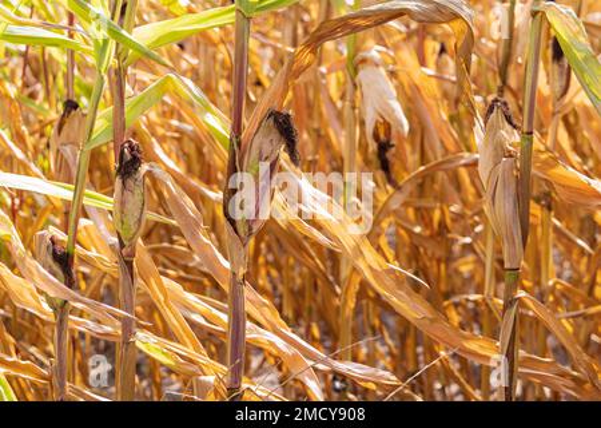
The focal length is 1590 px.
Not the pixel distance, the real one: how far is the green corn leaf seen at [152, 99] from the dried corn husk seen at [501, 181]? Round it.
52 cm

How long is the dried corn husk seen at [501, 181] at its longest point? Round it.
24 cm

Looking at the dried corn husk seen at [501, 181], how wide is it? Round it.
5 cm

